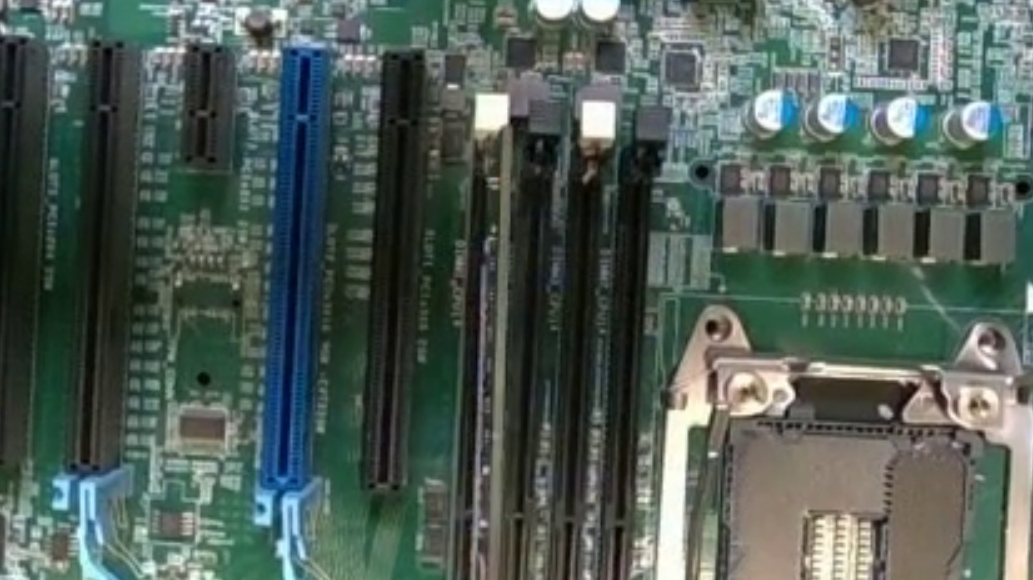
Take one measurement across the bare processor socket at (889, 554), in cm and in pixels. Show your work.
True size ≈ 7.8 cm
Edge pixels: (655, 541), (1030, 562)
Size in the image = √((1030 - 655)² + (562 - 541)²) = 376 px
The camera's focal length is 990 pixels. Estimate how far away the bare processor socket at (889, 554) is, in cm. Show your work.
Distance = focal length × true size / size in the image = 990 × 7.8 / 376 = 20.5 cm
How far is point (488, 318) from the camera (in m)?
0.206
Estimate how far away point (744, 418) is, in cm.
20.4
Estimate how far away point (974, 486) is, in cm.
20.3
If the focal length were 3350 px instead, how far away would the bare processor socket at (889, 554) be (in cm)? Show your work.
Distance = focal length × true size / size in the image = 3350 × 7.8 / 376 = 69.5 cm
